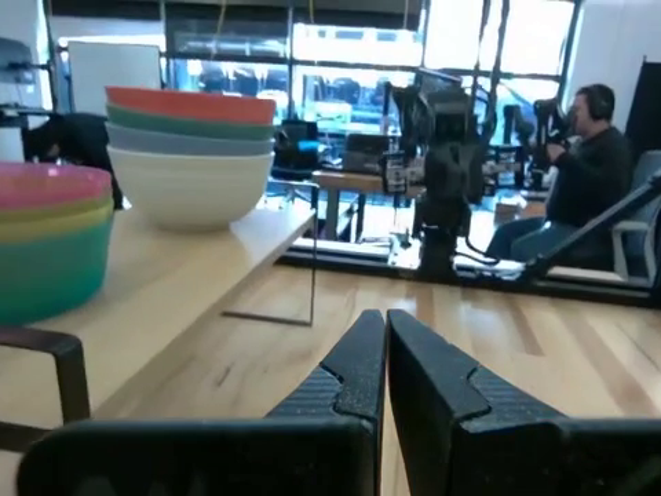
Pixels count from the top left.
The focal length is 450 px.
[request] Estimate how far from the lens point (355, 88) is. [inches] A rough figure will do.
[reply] 150 inches
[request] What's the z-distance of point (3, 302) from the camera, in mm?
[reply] 214 millimeters
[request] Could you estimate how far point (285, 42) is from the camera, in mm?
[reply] 3891 millimeters
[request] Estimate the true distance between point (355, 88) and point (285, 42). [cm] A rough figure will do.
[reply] 75 centimeters
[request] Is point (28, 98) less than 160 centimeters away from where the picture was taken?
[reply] no
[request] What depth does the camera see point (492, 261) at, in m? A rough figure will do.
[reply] 0.80 meters
